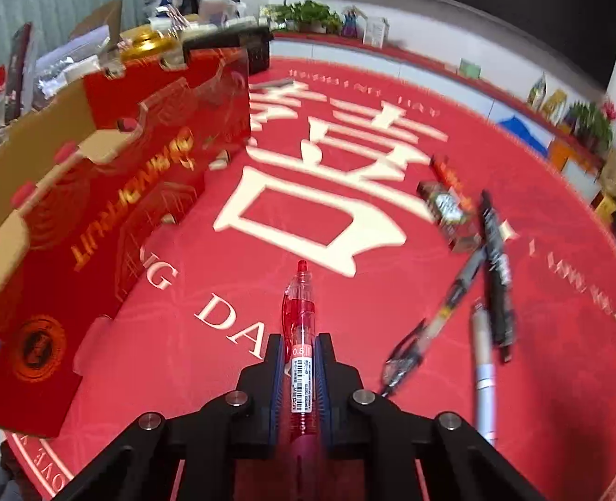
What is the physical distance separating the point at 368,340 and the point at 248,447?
9.0 centimetres

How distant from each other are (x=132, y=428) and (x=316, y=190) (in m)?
0.188

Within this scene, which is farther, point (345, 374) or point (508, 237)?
point (508, 237)

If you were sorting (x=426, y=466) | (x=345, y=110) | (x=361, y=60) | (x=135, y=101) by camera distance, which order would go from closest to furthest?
(x=426, y=466) → (x=135, y=101) → (x=345, y=110) → (x=361, y=60)

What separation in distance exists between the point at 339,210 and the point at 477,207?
130 mm

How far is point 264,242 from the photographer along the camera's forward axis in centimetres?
17.5

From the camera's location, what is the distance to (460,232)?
181 millimetres

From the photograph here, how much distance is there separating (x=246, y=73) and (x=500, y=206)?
10.09 inches

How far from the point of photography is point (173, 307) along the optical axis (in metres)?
0.142

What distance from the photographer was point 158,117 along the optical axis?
0.414 ft

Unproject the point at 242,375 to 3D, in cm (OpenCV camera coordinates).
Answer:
(-2.3, 4.4, 9.1)

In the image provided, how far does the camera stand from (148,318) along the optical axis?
13.7 centimetres

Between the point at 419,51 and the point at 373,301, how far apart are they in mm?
1928

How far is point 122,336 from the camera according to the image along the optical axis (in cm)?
12.8

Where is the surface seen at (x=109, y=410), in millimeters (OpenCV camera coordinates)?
(-101, 80, 101)

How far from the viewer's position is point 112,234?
12.0 centimetres

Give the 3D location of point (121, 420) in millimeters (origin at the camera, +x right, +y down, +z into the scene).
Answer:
(-93, 83, 100)

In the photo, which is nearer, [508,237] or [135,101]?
[508,237]

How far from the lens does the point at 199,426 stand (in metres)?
0.062

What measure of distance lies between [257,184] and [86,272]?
13.9 cm

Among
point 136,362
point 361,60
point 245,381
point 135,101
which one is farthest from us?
point 361,60

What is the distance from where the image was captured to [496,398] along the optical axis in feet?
0.386

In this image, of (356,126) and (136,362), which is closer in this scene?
(136,362)
